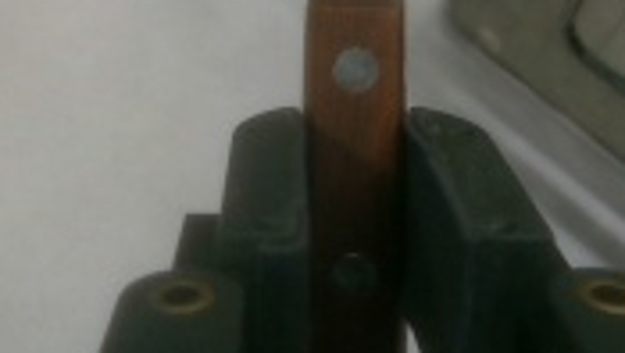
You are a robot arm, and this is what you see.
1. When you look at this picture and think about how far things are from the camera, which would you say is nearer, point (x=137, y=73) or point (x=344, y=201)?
Point (x=344, y=201) is closest.
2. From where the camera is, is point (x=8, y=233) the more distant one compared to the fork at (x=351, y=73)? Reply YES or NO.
YES
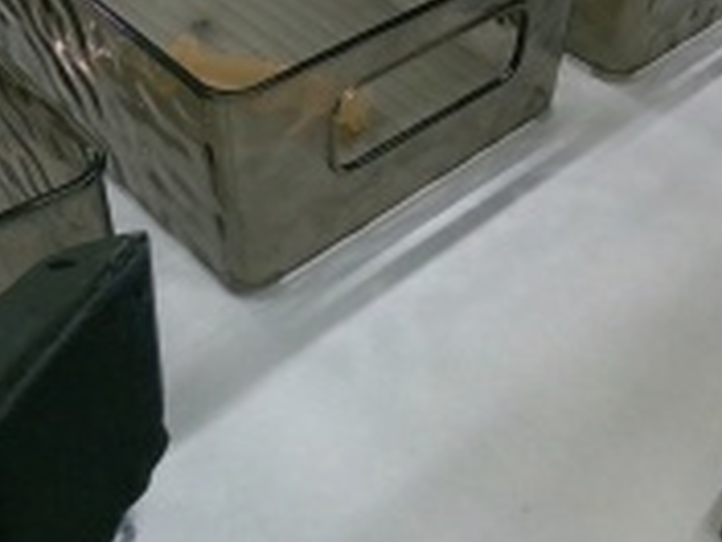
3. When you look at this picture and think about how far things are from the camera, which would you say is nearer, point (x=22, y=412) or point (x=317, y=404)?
Point (x=22, y=412) is closest.
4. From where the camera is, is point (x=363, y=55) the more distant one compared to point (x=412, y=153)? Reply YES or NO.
NO
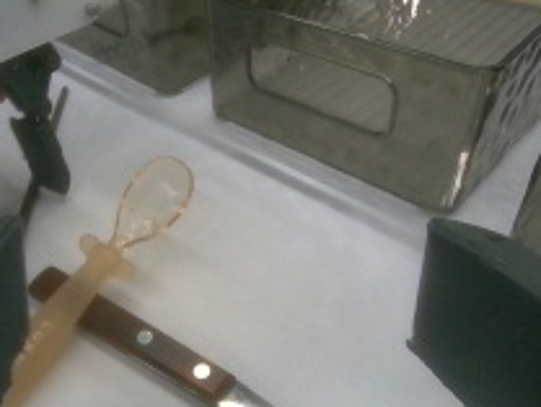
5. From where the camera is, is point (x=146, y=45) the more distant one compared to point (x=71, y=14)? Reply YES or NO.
YES
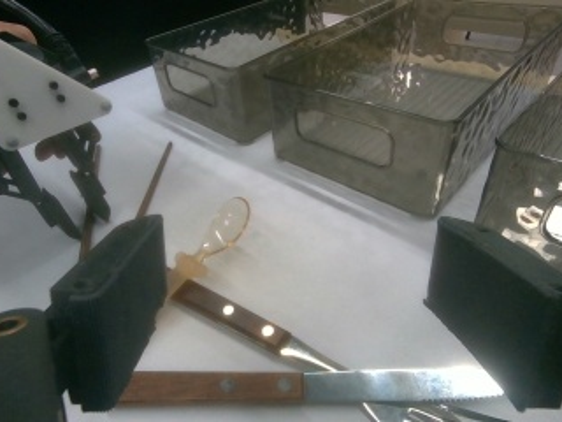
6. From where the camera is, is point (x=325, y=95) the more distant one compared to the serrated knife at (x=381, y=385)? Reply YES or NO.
YES
